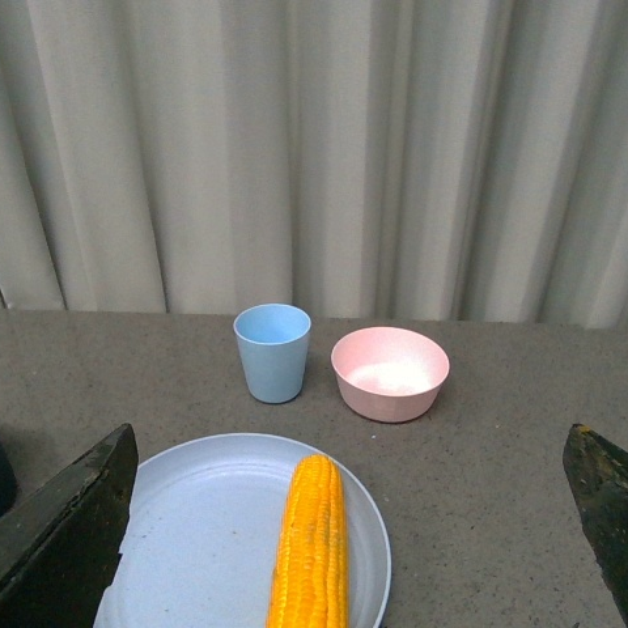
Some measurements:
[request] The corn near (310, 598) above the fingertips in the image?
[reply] No
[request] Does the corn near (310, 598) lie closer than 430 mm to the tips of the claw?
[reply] Yes
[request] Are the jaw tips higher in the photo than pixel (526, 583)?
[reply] Yes
